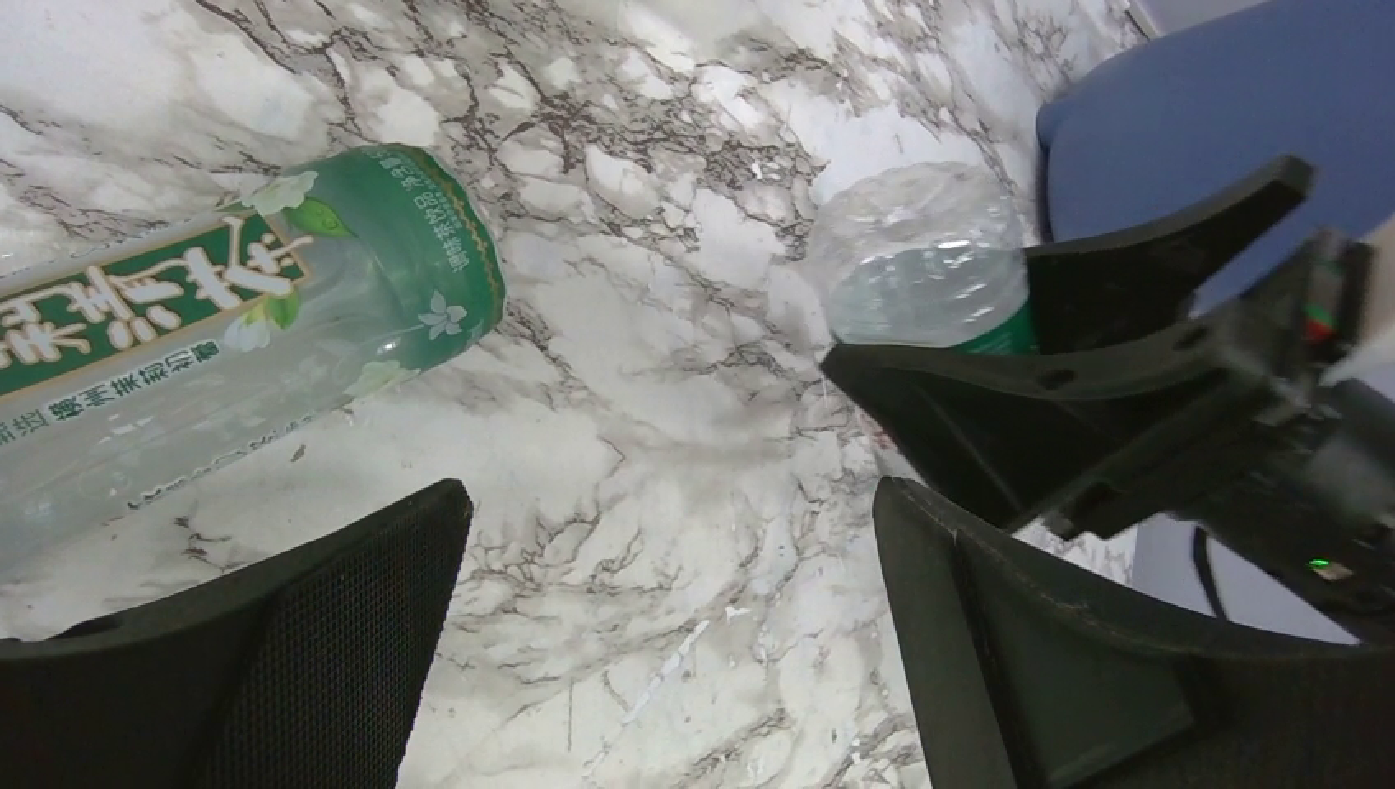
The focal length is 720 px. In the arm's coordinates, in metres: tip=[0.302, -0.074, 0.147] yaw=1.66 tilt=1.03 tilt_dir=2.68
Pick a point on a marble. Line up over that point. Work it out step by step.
Marble: at (665, 656)
Where the gripper would land: (423, 438)
Gap right in the picture ≈ 0.112 m
Gap up in the picture ≈ -0.111 m
Picture right, in the arm's axes = (cos(yaw), sin(yaw)) = (cos(1.66), sin(1.66)) = (-0.089, 0.996)
Picture up, in the arm's axes = (-sin(yaw), cos(yaw)) = (-0.996, -0.089)
Move = gap right · picture right + gap up · picture up = 0.112 · (-0.089, 0.996) + (-0.111) · (-0.996, -0.089) = (0.101, 0.121) m
New position = tip + move = (0.302, -0.074) + (0.101, 0.121) = (0.403, 0.047) m
Length of the move = √(0.101² + 0.121²) = 0.158 m
Lined up before the move (within 0.02 m)? 0.158 ≥ 0.02, so no
